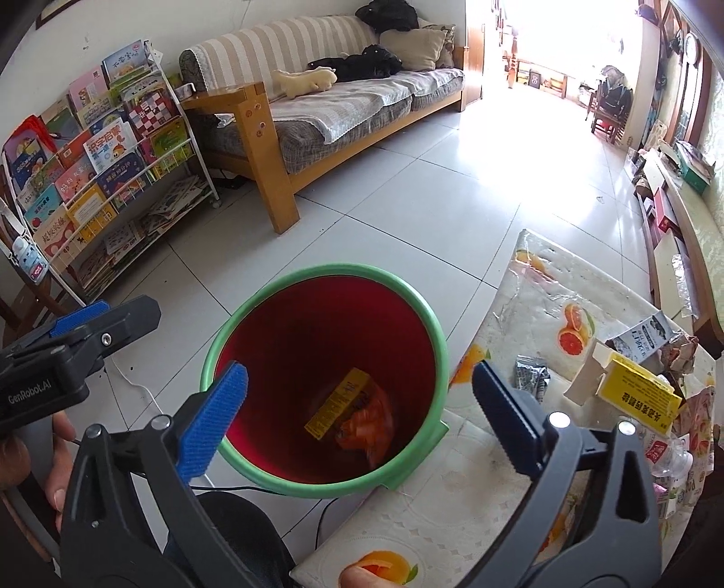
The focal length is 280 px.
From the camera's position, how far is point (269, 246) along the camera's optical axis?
3.401 ft

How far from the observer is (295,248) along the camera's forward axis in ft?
3.34

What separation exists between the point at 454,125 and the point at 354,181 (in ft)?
3.42

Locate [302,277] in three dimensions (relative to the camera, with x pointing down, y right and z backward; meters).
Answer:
(-0.008, -0.067, -0.321)

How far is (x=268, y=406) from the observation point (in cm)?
34.1

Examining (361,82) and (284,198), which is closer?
(284,198)

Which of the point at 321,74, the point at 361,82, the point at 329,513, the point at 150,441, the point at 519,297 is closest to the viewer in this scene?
the point at 150,441

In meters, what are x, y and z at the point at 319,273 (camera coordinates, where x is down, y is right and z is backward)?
(-0.012, -0.047, -0.319)

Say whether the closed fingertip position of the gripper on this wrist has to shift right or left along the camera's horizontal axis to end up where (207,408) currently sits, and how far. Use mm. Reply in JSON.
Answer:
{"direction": "left", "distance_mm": 52}

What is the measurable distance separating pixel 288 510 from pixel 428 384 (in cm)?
57.9

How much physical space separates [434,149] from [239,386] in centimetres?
163.3

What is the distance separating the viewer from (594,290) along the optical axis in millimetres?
296

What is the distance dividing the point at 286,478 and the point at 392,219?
1.00 metres

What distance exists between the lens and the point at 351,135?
1049mm

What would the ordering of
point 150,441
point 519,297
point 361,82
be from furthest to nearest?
point 361,82 > point 519,297 > point 150,441

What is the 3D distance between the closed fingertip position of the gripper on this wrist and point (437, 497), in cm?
17.7

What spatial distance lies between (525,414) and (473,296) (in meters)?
0.82

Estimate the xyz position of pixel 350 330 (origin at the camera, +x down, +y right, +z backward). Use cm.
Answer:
(6.4, -1.3, -37.7)

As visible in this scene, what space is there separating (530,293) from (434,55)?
195.5cm

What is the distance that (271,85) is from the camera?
1136mm

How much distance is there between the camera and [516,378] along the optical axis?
0.796 ft

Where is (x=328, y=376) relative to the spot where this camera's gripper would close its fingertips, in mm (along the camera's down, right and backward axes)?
(116, -53, -307)

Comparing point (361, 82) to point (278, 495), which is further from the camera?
point (361, 82)

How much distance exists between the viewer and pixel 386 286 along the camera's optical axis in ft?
0.95

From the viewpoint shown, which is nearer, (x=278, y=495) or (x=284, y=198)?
(x=278, y=495)

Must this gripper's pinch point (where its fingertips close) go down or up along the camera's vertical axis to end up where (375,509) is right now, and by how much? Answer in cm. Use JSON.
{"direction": "down", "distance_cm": 16.2}

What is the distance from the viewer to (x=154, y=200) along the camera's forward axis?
1198 mm
